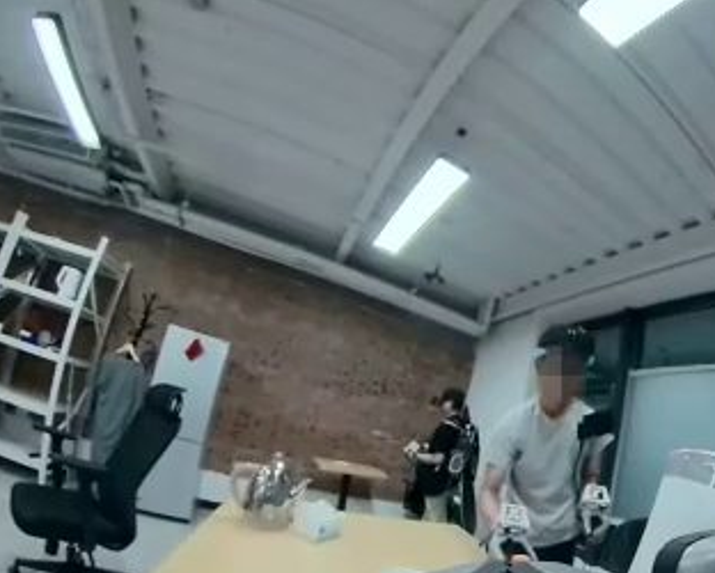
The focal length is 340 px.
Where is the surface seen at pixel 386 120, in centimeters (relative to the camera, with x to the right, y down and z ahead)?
(12.2, -101.3, 219.2)

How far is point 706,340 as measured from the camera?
1628 millimetres

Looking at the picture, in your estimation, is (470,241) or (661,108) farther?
(470,241)

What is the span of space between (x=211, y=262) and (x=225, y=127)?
55.11 inches

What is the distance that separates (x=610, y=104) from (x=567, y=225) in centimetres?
107.1

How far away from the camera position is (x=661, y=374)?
1.823 metres

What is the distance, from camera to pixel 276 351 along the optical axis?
3.603 meters

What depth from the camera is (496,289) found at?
142.14 inches

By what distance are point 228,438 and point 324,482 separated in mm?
1024

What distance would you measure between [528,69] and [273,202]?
2542 millimetres

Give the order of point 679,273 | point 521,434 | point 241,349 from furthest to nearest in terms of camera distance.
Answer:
1. point 241,349
2. point 679,273
3. point 521,434

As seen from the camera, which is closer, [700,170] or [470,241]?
[700,170]

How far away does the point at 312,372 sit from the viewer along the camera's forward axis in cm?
361.5

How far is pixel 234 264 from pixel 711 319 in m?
4.255

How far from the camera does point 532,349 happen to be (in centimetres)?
297.3

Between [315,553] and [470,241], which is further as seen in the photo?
[470,241]

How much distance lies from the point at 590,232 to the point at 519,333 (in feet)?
4.630

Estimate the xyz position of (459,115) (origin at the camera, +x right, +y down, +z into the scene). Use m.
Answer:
(0.502, -0.990, 1.942)

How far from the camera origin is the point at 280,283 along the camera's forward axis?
3.813 meters

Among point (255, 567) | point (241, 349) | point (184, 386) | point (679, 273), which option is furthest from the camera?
point (241, 349)

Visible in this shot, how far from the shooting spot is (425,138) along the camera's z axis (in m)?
2.202

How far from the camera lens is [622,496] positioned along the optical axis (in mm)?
1674

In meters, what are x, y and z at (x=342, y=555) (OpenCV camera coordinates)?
(-0.102, 0.738, 0.831)
